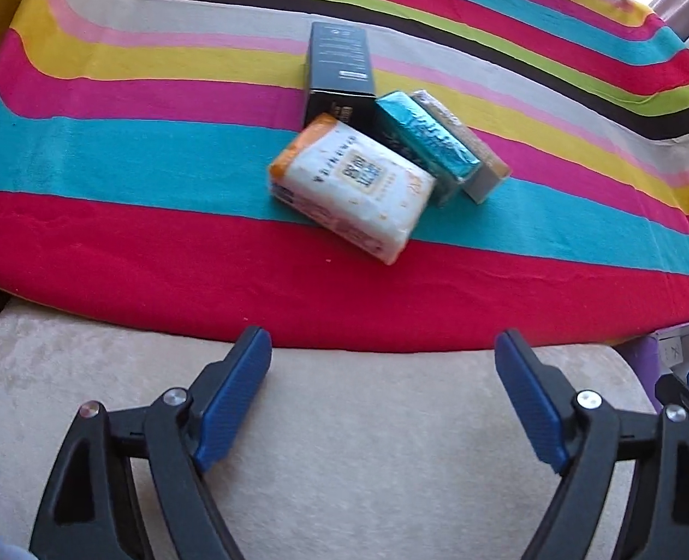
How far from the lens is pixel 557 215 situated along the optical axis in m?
0.215

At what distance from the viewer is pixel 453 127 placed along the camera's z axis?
17.9 centimetres

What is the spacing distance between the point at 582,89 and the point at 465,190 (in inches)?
13.35

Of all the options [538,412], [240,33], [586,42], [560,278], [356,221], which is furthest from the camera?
[586,42]

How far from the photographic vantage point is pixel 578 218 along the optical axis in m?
0.220

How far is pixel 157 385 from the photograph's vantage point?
5.03 inches

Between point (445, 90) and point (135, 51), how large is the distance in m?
0.268

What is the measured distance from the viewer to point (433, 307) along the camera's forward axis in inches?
6.70

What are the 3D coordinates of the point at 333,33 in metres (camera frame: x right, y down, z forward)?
(-0.012, -0.160, 0.178)

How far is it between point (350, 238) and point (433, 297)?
0.053 m

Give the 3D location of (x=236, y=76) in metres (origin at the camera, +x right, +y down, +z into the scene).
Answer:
(-0.082, -0.141, 0.199)

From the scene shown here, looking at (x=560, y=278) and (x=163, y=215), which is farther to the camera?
(x=560, y=278)

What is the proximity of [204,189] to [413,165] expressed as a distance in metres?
0.114

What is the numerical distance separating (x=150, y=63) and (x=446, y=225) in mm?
252

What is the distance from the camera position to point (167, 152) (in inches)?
6.67

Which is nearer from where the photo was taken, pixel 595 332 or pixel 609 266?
pixel 595 332

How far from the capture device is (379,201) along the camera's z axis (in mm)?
152

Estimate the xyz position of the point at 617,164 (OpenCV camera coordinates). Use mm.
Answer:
(312, -125, 274)

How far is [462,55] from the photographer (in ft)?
0.891

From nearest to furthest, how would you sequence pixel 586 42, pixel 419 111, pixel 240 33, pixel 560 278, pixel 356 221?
pixel 356 221
pixel 419 111
pixel 560 278
pixel 240 33
pixel 586 42

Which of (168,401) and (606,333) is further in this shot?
(606,333)

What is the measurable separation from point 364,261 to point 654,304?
276 millimetres

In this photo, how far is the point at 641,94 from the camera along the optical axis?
323 mm
